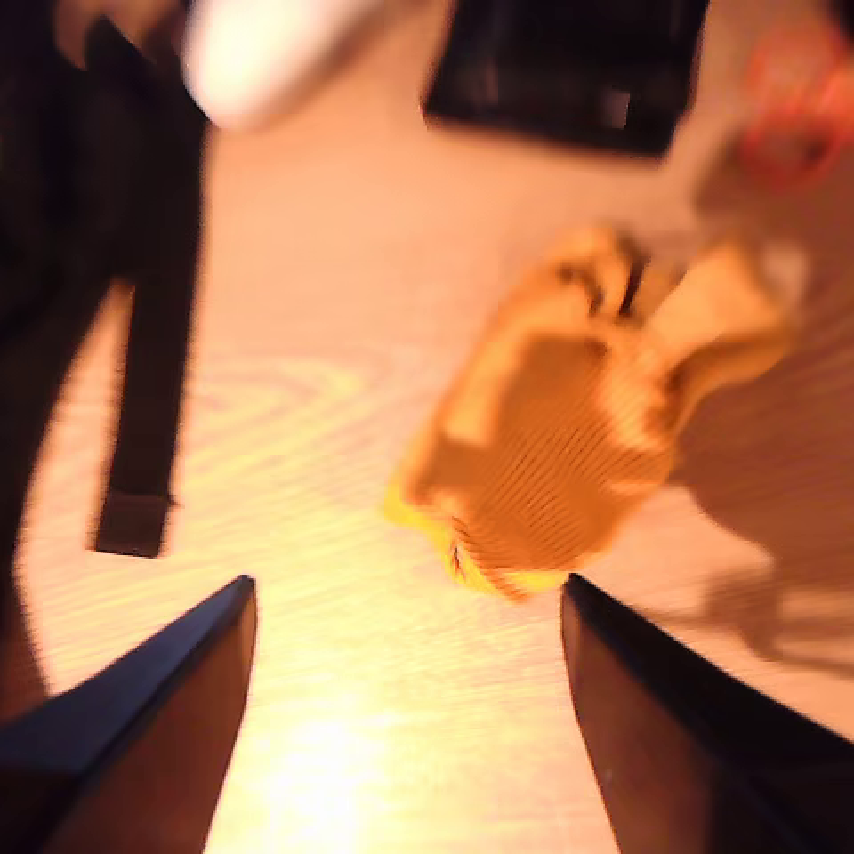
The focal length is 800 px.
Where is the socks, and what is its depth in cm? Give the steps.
Location: (580, 427)
Opposite edges: (497, 311), (670, 473)
Apparent size = √((670 − 497)² + (473 − 311)²) = 237 px
Physical size ≈ 7.2 cm
Distance = focal length × physical size ÷ apparent size = 800 × 7.2 ÷ 237 = 24.3 cm
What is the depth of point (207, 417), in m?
0.294
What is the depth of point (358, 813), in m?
0.265
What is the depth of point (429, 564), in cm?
27.2
